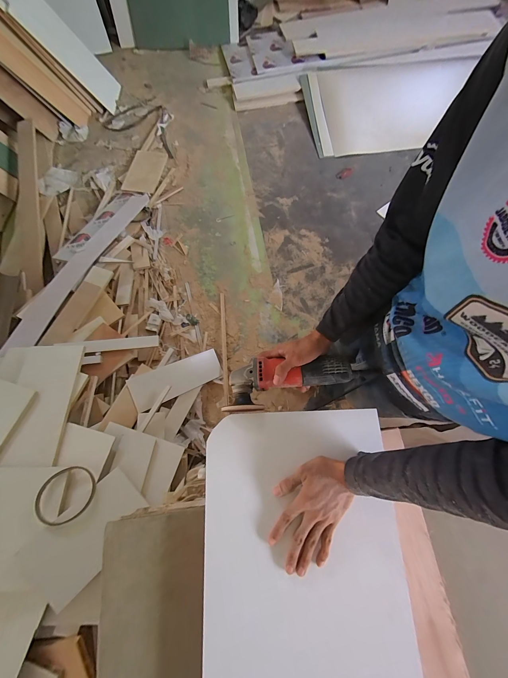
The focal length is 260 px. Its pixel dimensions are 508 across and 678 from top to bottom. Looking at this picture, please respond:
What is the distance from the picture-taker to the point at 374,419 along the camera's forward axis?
0.48 meters

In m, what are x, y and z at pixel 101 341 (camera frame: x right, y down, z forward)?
(-0.661, 0.011, 1.114)

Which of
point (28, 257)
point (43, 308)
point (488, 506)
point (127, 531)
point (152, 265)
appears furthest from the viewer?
point (28, 257)

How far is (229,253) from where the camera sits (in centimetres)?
154.8

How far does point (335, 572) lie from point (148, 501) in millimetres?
682

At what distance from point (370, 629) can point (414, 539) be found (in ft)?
0.50

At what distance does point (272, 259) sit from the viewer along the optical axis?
1510mm

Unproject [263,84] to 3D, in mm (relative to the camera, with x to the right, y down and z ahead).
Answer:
(70, -1824, 1841)

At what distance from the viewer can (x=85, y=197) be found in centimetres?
166.6

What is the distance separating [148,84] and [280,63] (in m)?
1.02

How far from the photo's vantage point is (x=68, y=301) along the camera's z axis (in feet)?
3.95

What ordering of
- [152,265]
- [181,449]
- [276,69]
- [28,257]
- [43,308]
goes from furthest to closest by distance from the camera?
[276,69] > [28,257] > [152,265] > [43,308] > [181,449]

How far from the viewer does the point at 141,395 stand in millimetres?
1076

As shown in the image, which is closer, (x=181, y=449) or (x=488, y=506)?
(x=488, y=506)

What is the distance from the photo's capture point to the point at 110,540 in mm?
451

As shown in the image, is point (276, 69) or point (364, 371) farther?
point (276, 69)

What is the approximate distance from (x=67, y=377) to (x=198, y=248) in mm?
978

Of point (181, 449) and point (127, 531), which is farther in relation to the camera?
point (181, 449)

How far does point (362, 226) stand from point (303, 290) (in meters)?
0.56

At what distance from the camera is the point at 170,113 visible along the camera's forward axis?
1876mm

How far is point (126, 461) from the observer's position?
2.969ft

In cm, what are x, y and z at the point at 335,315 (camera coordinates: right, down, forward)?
(15.1, -4.3, 47.8)

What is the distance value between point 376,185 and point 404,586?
6.215 feet
